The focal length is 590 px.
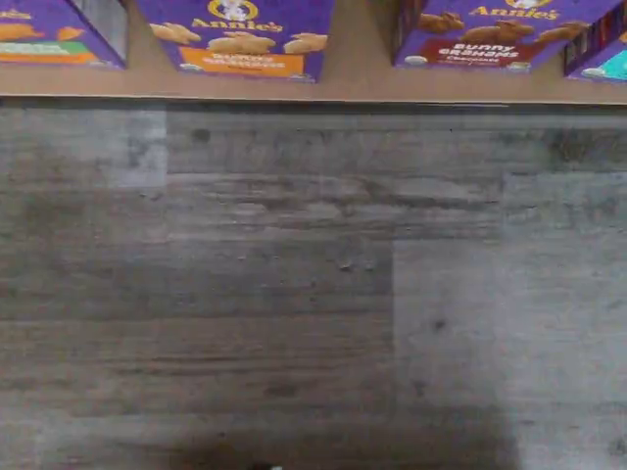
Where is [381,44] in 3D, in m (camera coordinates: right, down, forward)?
(0.060, -0.201, 0.593)

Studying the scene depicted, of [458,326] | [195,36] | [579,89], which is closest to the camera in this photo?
[195,36]

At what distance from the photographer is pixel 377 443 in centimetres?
65.1

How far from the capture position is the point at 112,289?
2.094 feet

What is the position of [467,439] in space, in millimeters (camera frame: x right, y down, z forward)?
(162, 214, 658)

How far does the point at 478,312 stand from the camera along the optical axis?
0.663 metres

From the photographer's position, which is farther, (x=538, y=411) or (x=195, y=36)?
(x=538, y=411)

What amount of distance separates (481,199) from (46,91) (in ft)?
1.529

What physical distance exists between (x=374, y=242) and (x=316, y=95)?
6.83 inches

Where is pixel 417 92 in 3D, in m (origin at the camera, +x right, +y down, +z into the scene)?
(0.097, -0.154, 0.595)

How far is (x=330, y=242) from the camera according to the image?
655 mm

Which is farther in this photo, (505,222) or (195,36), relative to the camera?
(505,222)

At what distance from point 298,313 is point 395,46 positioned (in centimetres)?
29.5

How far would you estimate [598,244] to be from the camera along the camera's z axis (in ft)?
2.211

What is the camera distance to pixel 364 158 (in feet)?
2.167

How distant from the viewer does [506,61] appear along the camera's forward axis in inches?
22.13

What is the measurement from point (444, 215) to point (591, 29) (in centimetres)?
23.0

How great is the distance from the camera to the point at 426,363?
657mm

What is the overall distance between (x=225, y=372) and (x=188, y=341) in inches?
2.08

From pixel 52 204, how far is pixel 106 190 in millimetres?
58

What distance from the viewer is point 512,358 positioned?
66.4cm

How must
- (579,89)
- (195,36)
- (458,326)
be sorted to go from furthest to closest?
1. (458,326)
2. (579,89)
3. (195,36)

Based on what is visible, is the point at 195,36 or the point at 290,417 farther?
the point at 290,417
